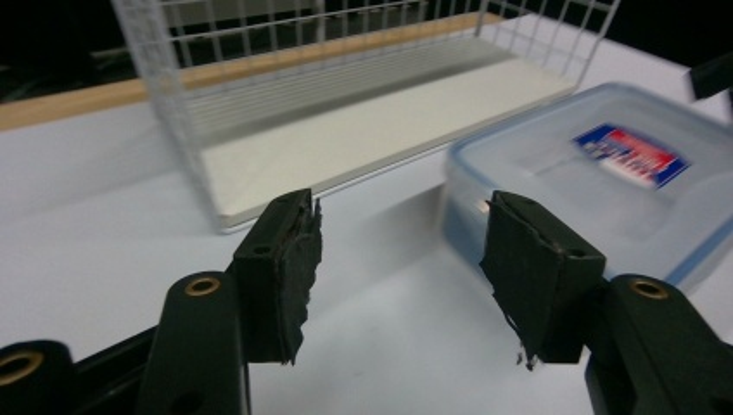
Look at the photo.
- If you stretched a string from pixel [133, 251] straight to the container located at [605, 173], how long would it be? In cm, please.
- about 27.7 cm
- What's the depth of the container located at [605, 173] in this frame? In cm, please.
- about 20.1 cm
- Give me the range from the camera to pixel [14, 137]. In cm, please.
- about 30.4 cm
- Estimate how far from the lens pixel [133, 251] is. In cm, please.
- about 22.9 cm
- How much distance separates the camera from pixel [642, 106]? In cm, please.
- about 25.5 cm
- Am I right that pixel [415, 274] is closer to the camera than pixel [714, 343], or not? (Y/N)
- N
